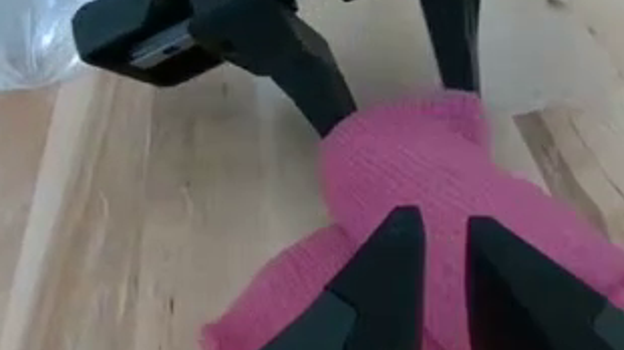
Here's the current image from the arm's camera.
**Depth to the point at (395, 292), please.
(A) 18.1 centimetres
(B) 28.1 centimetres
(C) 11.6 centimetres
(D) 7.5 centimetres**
(D)

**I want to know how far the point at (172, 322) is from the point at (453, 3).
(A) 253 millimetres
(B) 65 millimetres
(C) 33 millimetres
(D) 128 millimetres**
(D)

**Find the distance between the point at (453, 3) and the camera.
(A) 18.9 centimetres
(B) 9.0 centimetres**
(A)

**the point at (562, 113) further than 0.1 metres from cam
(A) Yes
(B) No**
(A)

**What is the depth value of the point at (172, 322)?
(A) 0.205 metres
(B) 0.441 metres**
(A)

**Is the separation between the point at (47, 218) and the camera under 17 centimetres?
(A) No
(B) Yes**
(A)

